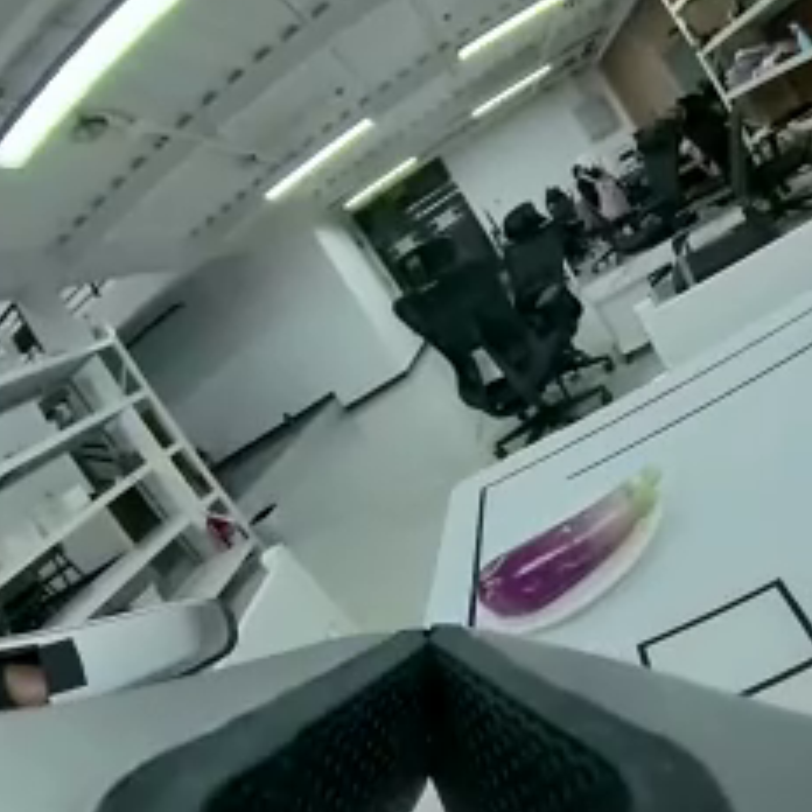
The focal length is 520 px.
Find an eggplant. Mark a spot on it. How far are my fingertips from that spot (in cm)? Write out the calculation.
Where the fingertips would meet: at (401, 623), depth ≈ 10.7 cm
Eggplant: at (537, 575), depth ≈ 37.7 cm
Ahead = object depth − fingertip depth = 37.7 − 10.7 = 27.0 cm
Right of the fingertips ≈ 8.4 cm
Down from the fingertips ≈ 9.7 cm
Distance = √(ahead² + right² + down²) = √(27.0² + 8.4² + 9.7²) = 29.9 cm
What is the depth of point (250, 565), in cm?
355.4
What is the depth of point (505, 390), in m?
2.288
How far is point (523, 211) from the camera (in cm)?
327.7
